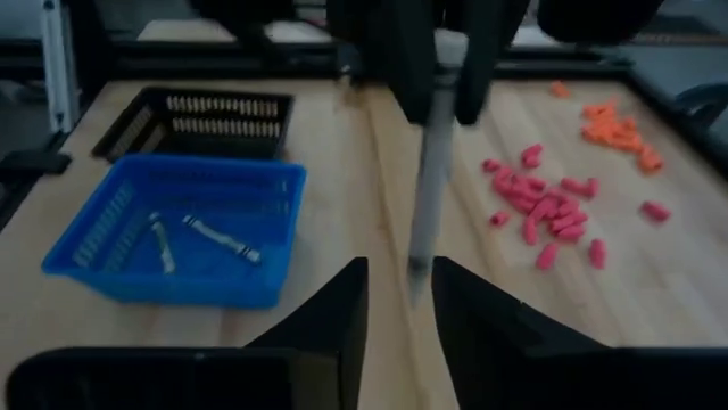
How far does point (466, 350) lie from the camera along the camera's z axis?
7.8 cm

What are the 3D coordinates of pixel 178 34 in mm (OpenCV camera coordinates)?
(-289, -261, 557)

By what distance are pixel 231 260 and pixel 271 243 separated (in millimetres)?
35

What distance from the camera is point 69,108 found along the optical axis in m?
0.402

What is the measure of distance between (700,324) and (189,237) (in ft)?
1.385

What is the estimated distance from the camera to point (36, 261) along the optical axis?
0.294 metres

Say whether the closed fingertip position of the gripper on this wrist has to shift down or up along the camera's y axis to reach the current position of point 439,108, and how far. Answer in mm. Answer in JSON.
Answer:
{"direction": "up", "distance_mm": 44}

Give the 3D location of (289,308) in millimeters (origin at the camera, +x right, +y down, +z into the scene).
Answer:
(-60, 77, 281)

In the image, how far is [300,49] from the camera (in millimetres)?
514

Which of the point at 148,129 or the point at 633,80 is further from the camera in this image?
the point at 633,80

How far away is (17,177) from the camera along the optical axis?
0.351 meters

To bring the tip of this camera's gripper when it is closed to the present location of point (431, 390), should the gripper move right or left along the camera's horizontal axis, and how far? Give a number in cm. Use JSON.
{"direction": "right", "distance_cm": 3.2}

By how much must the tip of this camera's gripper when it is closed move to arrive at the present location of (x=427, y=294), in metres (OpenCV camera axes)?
(0.036, 0.051, 0.185)

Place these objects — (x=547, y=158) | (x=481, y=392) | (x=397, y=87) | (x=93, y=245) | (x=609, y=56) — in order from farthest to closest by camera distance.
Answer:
(x=609, y=56) → (x=547, y=158) → (x=93, y=245) → (x=397, y=87) → (x=481, y=392)

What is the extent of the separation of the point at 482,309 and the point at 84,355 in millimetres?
62

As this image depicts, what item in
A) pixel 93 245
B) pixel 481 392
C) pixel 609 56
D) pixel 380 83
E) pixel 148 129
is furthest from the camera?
pixel 609 56

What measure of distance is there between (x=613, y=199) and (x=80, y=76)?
609 millimetres

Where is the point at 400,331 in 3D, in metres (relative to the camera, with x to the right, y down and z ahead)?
(0.024, 0.092, 0.273)

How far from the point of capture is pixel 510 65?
1.740ft

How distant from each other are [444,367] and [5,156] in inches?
17.74

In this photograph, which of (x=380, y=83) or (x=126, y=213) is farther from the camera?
(x=380, y=83)

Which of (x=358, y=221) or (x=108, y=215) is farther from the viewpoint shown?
(x=358, y=221)

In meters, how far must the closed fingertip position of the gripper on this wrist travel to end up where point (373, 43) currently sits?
0.074

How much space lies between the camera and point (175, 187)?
0.316 m

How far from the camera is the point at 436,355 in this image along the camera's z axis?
0.262 metres

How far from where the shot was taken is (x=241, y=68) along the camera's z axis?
487 mm

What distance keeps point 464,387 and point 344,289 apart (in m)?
0.034
